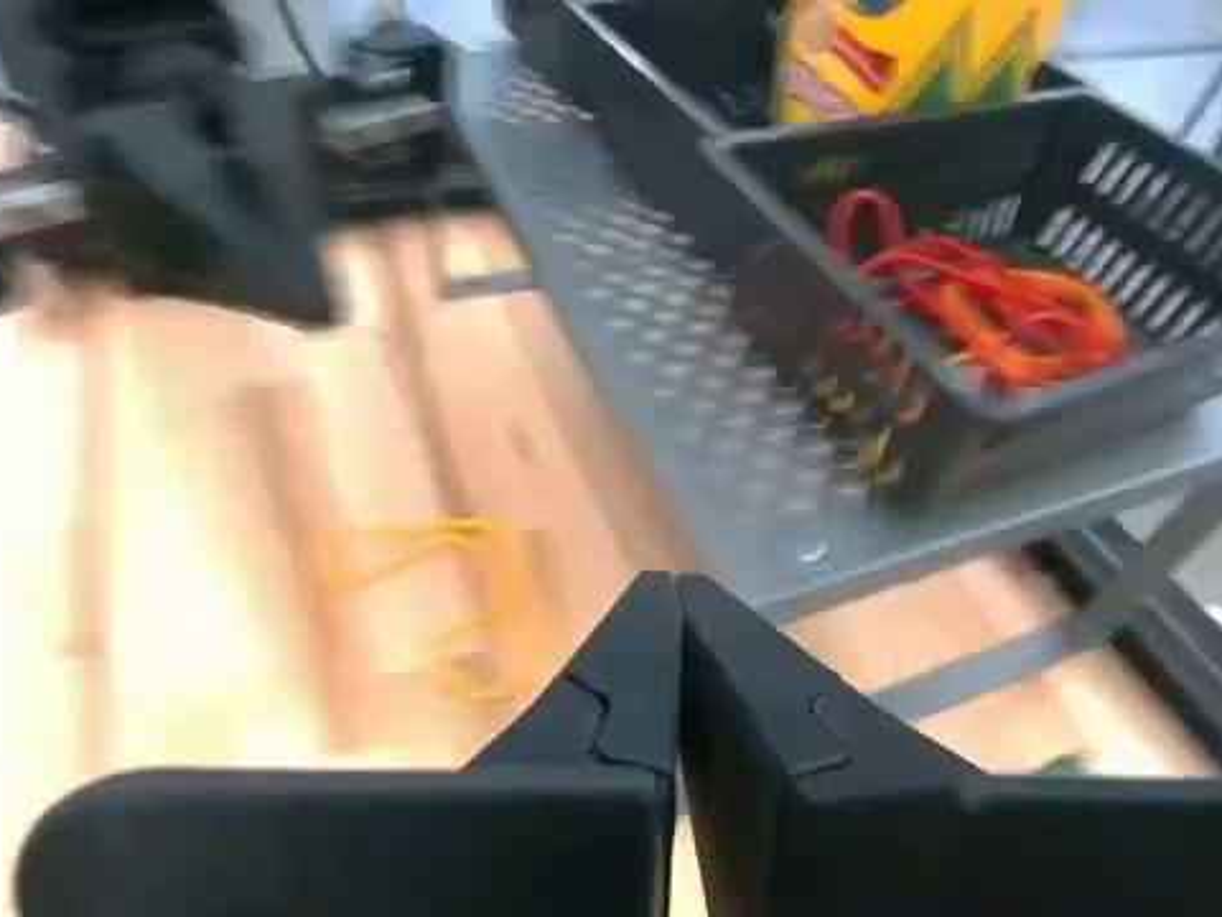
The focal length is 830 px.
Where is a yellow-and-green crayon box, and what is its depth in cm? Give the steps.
Position in the image: (877, 54)
Edge pixels: (780, 61), (1037, 61)
Size in the image = 1037 - 780 = 257 px
Physical size ≈ 8.9 cm
Depth = focal length * physical size / size in the image = 830 * 8.9 / 257 = 28.7 cm
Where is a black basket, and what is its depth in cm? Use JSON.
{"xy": [1039, 177], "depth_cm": 28.2}
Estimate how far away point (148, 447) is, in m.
0.374
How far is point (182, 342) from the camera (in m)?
0.423
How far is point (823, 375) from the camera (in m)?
0.214
